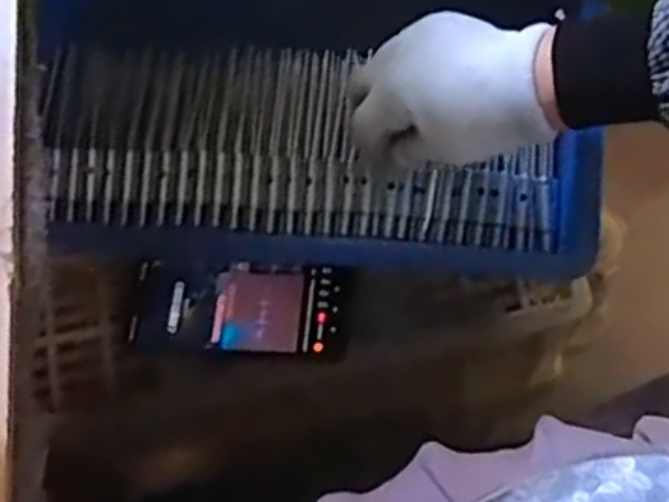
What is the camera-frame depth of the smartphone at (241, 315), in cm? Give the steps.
Edges: (131, 305), (346, 313)
Actual size parallel to the image plane ≈ 15.7 cm
Size in the image = √((346 - 131)² + (313 - 305)²) = 215 px
Focal length ≈ 870 px
Depth = focal length · actual size / size in the image = 870 · 15.7 / 215 = 63.5 cm
